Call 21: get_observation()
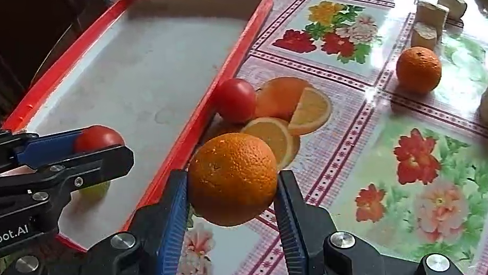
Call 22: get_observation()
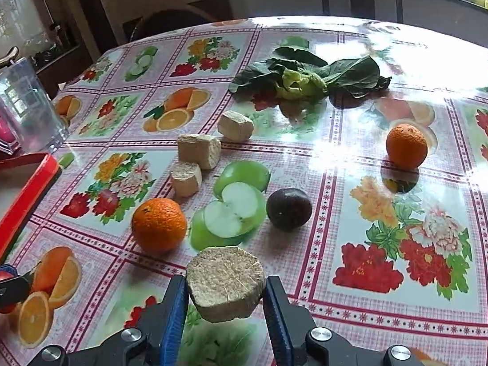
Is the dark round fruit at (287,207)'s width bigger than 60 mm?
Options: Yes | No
No
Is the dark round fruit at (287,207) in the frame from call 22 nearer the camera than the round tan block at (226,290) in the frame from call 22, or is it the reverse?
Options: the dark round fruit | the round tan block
the round tan block
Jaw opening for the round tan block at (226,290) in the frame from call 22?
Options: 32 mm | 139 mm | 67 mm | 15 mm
32 mm
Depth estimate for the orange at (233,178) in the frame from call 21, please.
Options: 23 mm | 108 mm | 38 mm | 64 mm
108 mm
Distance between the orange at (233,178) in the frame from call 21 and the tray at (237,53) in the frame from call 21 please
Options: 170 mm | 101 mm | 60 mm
170 mm
